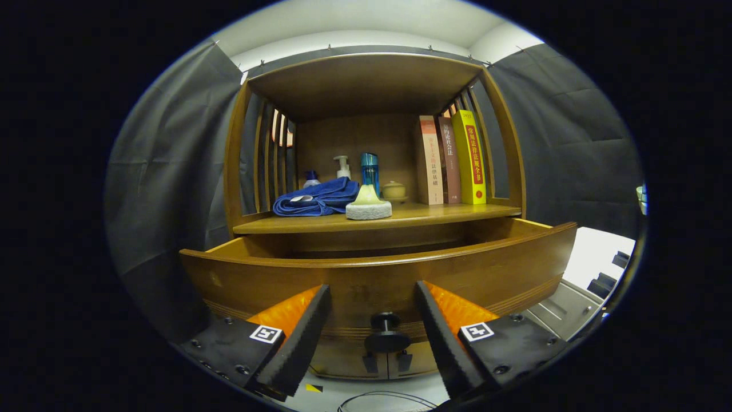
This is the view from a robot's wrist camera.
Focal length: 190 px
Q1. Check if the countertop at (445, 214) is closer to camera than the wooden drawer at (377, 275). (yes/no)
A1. No.

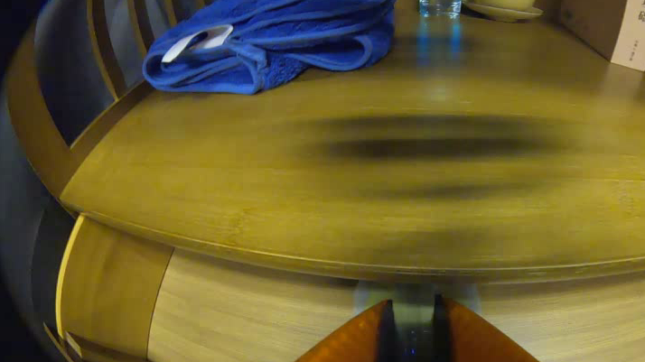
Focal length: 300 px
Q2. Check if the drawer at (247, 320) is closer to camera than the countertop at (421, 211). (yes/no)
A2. No.

